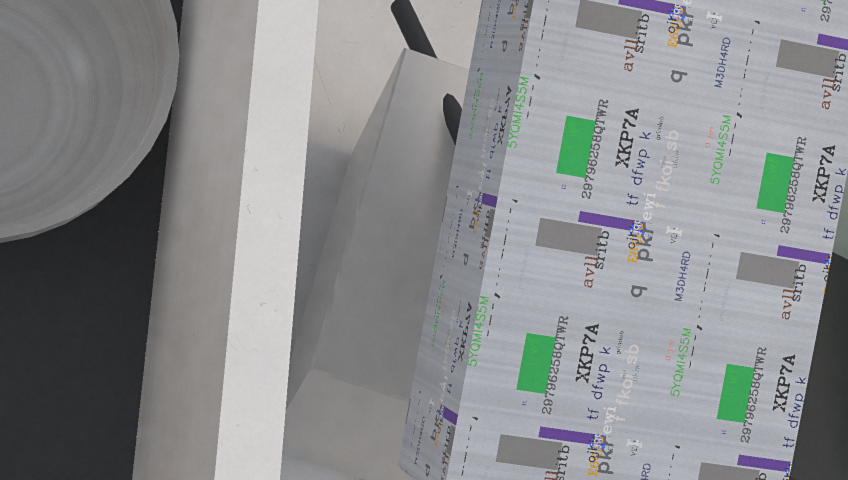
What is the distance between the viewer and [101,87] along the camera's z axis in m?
0.688

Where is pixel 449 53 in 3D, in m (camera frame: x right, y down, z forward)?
(0.009, -0.062, 0.731)

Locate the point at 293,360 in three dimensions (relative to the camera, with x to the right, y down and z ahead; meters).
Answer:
(-0.040, 0.037, 0.665)

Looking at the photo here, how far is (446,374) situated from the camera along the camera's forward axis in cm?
51.2

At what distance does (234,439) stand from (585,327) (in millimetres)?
101

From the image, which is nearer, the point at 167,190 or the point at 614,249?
the point at 614,249

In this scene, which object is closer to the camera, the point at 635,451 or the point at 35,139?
the point at 635,451

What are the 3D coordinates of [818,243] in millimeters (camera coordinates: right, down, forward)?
(94, 1, 519)

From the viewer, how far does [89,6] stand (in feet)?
2.268

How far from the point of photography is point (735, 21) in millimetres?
507

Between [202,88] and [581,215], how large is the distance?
139 mm

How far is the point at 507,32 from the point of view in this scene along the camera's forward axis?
0.509 meters

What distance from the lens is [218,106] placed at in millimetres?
540

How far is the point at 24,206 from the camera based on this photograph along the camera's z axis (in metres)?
0.668

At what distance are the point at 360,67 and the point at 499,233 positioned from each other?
23.4cm

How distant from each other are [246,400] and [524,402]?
0.084 metres

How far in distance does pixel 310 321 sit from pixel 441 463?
15.1 centimetres

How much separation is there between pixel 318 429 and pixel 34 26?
0.166 metres

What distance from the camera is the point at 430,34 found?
73.2 centimetres

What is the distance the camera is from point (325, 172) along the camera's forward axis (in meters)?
0.705
